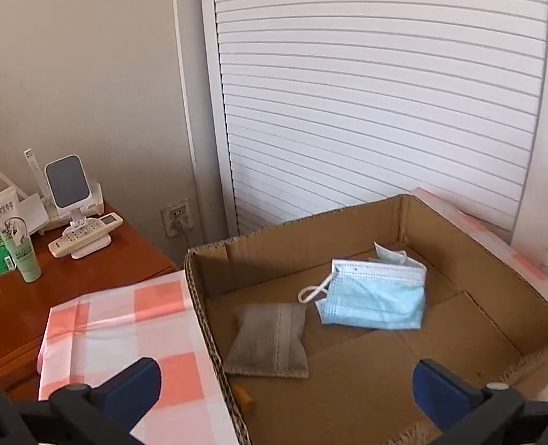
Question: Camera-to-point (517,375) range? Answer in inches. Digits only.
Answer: 8.2

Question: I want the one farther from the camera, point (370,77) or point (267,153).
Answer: point (267,153)

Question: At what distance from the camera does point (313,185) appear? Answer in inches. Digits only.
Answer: 31.8

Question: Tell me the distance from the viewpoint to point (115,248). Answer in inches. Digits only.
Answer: 24.5

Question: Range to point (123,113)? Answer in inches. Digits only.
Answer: 33.6

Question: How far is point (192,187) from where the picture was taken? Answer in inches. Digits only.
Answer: 41.6

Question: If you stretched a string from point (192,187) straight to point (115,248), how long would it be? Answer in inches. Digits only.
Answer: 18.0

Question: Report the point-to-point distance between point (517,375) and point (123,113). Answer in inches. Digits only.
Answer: 35.0

